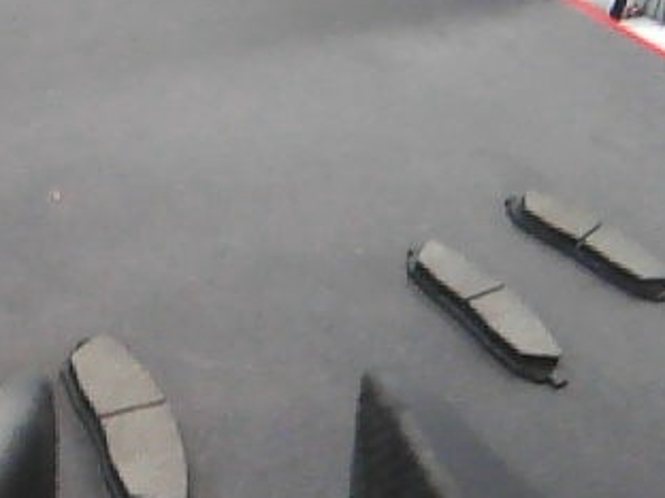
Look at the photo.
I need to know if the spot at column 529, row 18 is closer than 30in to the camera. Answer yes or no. no
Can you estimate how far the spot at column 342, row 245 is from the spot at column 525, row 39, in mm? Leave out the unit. 406
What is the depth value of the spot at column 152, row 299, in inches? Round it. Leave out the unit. 21
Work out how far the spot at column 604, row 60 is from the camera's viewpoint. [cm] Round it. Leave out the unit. 94
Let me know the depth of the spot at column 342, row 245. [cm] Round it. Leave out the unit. 62
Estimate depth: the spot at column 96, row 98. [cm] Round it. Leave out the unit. 69
